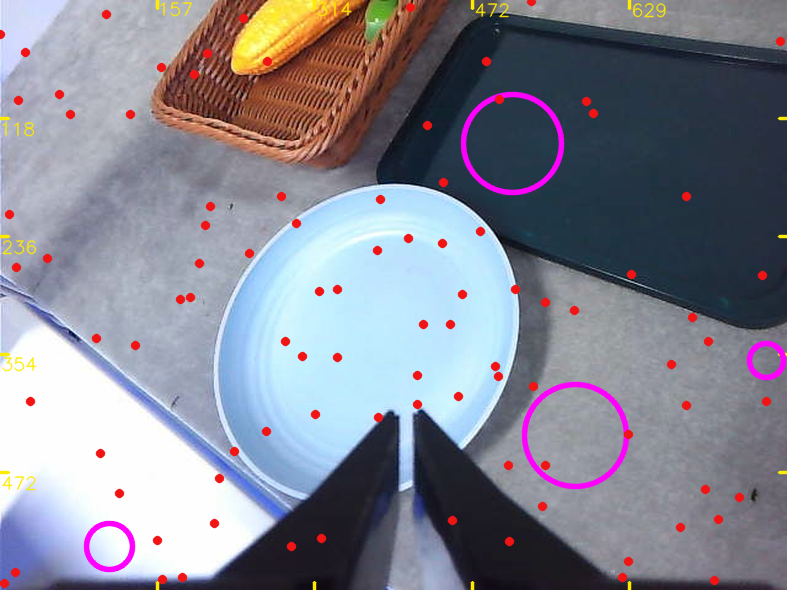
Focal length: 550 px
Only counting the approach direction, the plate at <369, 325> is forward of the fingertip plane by 8.6 inches.
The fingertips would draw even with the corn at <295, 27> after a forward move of 15.4 inches.
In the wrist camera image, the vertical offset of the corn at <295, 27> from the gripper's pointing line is 4.3 inches up.
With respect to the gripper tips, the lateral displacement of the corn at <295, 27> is 3.4 inches left.
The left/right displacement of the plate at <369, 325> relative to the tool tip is 0.9 inches left.
